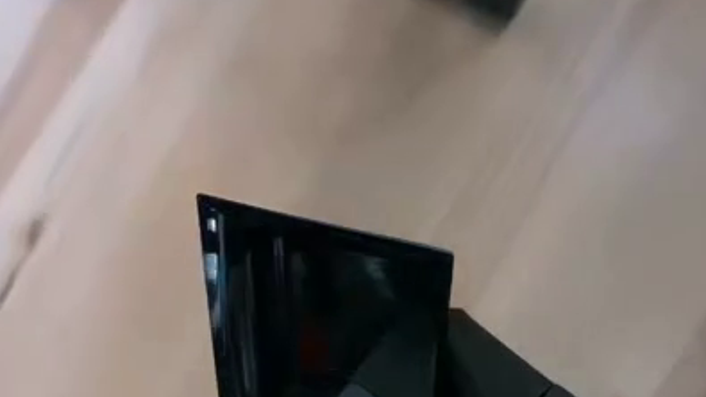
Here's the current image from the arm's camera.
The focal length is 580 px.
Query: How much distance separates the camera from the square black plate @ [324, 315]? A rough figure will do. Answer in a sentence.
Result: It's 12cm away.
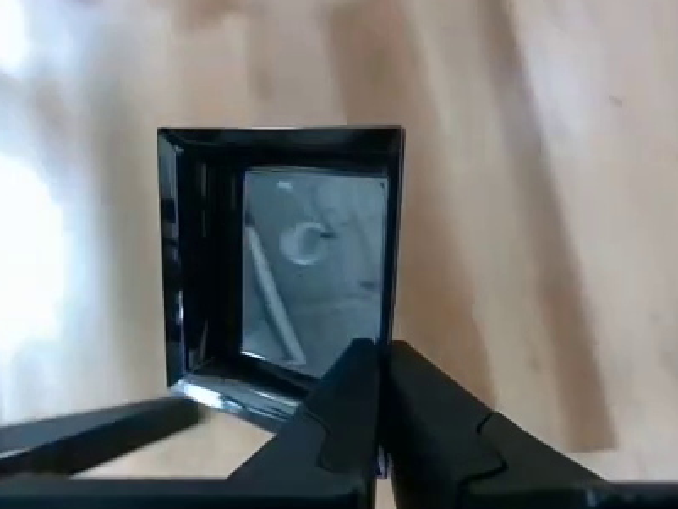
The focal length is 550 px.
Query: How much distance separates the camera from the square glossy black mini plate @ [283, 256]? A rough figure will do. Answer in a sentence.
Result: It's 13cm away.
